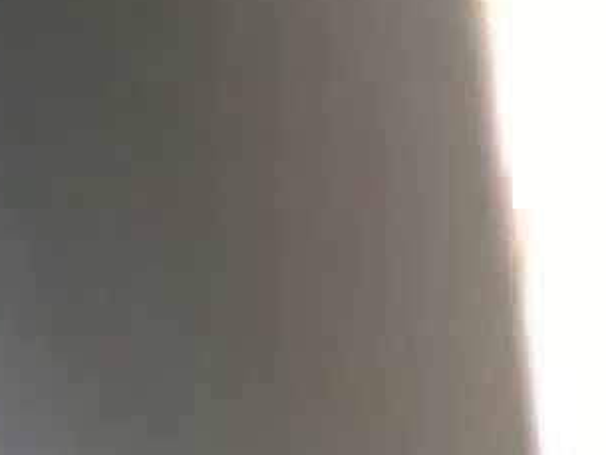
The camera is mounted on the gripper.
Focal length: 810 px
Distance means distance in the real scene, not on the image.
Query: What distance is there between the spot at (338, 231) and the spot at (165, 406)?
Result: about 1.6 cm
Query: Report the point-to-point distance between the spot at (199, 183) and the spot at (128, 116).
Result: about 0.5 cm
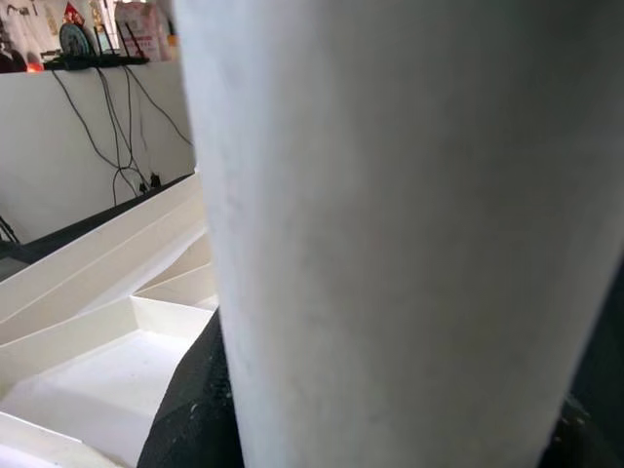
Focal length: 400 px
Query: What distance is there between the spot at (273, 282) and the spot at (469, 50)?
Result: about 3.4 cm
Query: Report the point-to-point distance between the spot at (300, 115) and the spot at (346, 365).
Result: about 3.2 cm
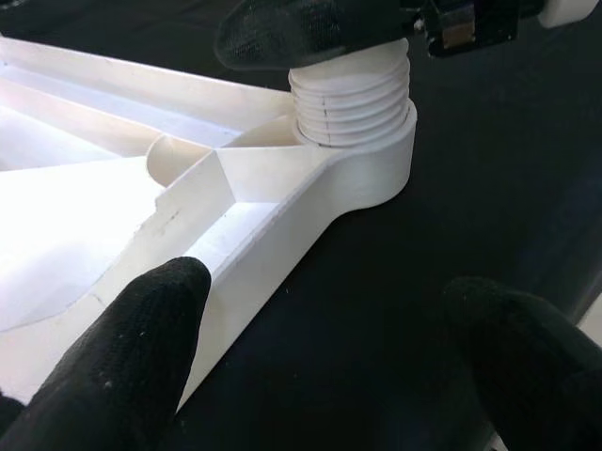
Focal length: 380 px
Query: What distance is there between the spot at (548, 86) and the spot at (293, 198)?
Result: about 20.3 cm
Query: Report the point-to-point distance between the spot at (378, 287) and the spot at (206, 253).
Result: about 7.9 cm
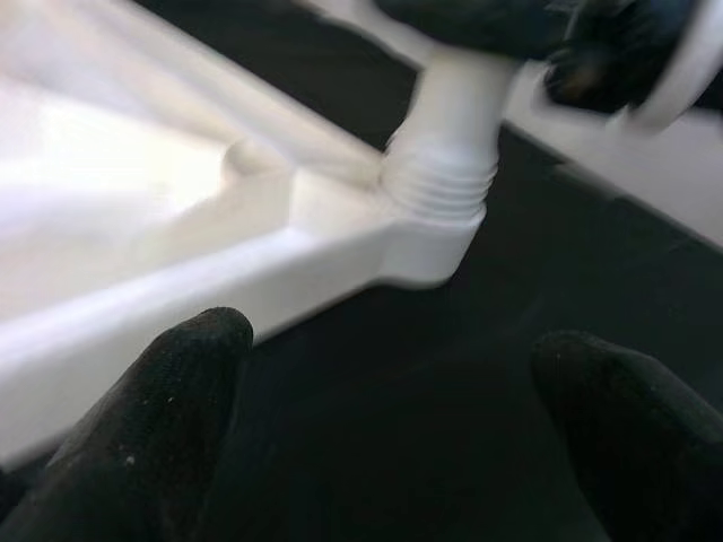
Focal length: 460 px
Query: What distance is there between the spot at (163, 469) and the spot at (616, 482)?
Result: about 6.9 cm
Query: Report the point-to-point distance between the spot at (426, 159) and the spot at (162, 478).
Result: about 17.9 cm
